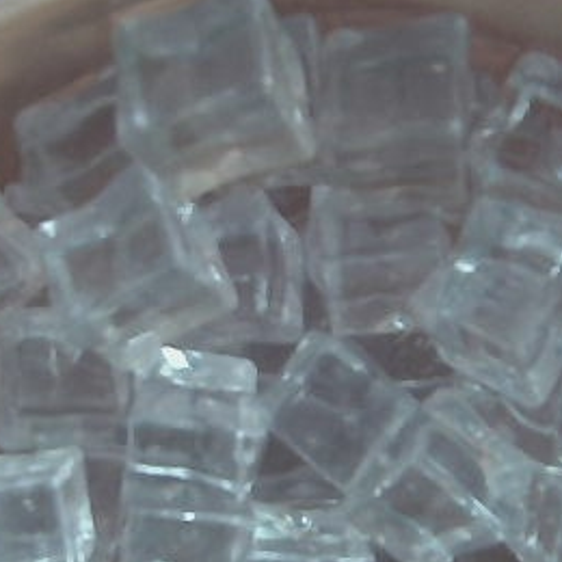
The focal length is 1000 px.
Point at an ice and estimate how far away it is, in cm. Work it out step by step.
Pixel: (210, 76)
Edge pixels: (118, 117), (299, 59)
Apparent span = sqrt((299 - 118)^2 + (117 - 59)^2) = 190 px
True span: about 3.0 cm
Distance from the camera = focal length * true span / apparent span = 1000 * 3.0 / 190 = 15.8 cm
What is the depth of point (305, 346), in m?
0.176
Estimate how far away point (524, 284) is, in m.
0.157
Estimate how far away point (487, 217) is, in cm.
15.9
